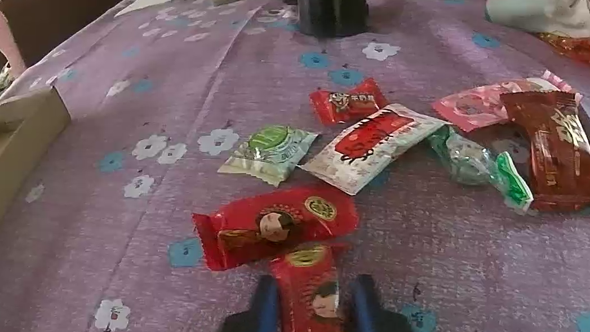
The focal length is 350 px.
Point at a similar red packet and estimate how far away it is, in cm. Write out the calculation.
Location: (245, 231)
Opposite edges: (202, 242), (352, 201)
Apparent size = sqrt((352 - 202)**2 + (242 - 201)**2) = 156 px
Actual size ~ 6.3 cm
Distance = focal length * actual size / apparent size = 350 * 6.3 / 156 = 14.1 cm
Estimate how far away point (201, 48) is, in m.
0.287
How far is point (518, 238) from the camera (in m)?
0.132
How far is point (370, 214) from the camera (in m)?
0.151
